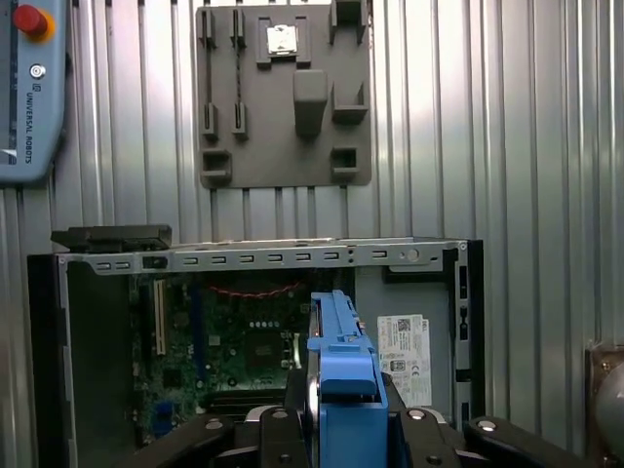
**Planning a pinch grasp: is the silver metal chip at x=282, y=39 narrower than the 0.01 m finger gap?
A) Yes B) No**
B

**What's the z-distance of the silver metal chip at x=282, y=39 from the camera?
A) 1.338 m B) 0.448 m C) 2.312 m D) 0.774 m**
B

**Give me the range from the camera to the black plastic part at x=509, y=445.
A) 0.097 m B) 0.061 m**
A

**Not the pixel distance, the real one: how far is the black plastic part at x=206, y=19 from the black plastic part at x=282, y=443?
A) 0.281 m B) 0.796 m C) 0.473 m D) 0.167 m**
C

